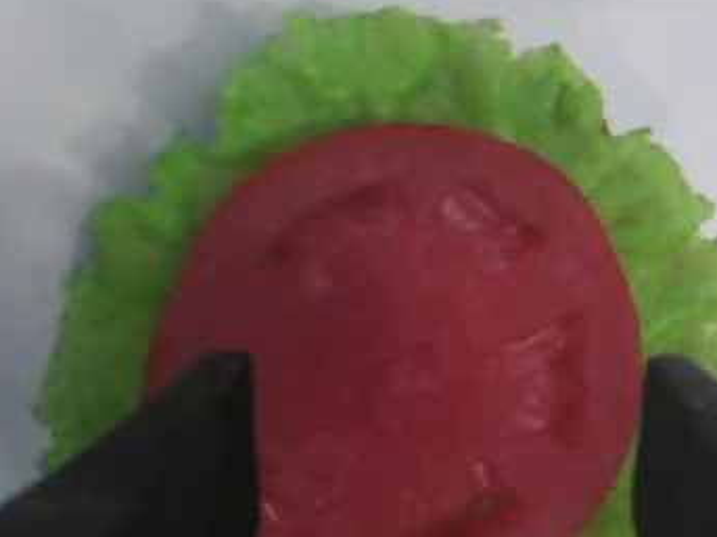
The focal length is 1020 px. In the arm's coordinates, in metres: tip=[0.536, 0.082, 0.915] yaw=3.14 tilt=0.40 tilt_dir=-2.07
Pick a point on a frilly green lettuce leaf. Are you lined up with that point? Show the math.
Frilly green lettuce leaf: pixel (327, 76)
Going straight down, the gripper lands at: (401, 375)
Error right in the picture ≈ -0.011 m
Error up in the picture ≈ 0.048 m
Picture right, in the arm's axes = (cos(yaw), sin(yaw)) = (cos(3.14), sin(3.14)) = (-1.000, 0.002)
Picture up, in the arm's axes = (-sin(yaw), cos(yaw)) = (-0.002, -1.000)
Move = error right × picture right + error up × picture up = -0.011 × (-1.000, 0.002) + 0.048 × (-0.002, -1.000) = (0.011, -0.048) m
Target = tip + move = (0.536, 0.082) + (0.011, -0.048) = (0.547, 0.034) m
Length of the move = √(0.011² + (-0.048)²) = 0.049 m
Lined up (within 0.02 m)? 0.049 ≥ 0.02, so no
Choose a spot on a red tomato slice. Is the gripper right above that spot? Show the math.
Red tomato slice: pixel (423, 289)
Going straight down, the gripper lands at: (401, 375)
Error right in the picture ≈ 0.003 m
Error up in the picture ≈ 0.014 m
Picture right, in the arm's axes = (cos(yaw), sin(yaw)) = (cos(3.14), sin(3.14)) = (-1.000, 0.002)
Picture up, in the arm's axes = (-sin(yaw), cos(yaw)) = (-0.002, -1.000)
Move = error right × picture right + error up × picture up = 0.003 × (-1.000, 0.002) + 0.014 × (-0.002, -1.000) = (-0.003, -0.014) m
Target = tip + move = (0.536, 0.082) + (-0.003, -0.014) = (0.533, 0.068) m
Length of the move = √((-0.003)² + (-0.014)²) = 0.014 m
Lined up (within 0.02 m)? 0.014 < 0.02, so yes
